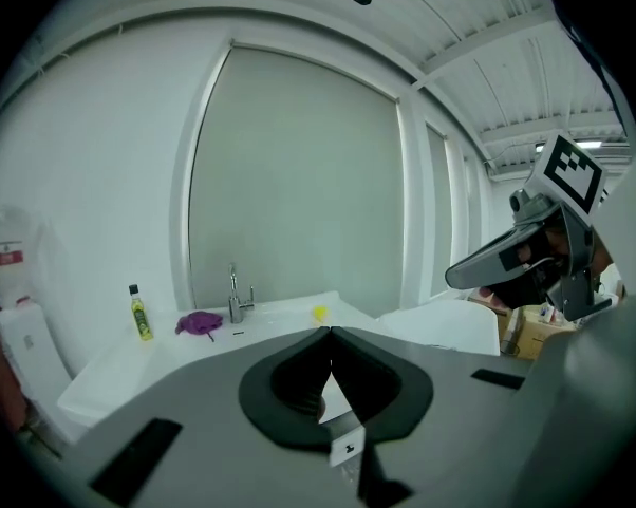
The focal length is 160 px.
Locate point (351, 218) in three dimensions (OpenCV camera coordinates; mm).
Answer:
(219, -238, 1023)

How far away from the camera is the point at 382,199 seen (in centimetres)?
114.6

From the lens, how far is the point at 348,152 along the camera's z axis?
983mm

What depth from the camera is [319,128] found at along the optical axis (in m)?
0.88

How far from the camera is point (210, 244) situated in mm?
686

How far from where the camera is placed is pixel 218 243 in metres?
0.70

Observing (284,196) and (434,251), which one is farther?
(434,251)

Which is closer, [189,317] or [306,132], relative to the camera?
[189,317]

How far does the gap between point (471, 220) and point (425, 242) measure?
169.7 cm

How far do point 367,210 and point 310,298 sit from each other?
72.4 centimetres

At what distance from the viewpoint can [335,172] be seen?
951mm

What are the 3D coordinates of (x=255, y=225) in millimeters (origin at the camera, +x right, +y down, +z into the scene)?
(-317, -143, 772)

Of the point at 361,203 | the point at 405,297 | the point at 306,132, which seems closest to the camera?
the point at 306,132

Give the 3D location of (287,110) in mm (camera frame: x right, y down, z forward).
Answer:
(-196, -886, 779)

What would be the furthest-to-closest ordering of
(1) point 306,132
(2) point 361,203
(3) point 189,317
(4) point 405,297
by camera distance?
1. (4) point 405,297
2. (2) point 361,203
3. (1) point 306,132
4. (3) point 189,317

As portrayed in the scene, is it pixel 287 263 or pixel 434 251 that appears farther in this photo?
pixel 434 251

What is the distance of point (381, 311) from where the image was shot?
1227 millimetres

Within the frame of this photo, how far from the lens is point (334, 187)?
3.129 feet

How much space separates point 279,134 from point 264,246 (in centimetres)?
64.7

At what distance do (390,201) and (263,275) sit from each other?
3.582ft

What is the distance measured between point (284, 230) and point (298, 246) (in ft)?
0.38

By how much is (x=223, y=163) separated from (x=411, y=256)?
151.1cm

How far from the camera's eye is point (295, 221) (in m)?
0.86
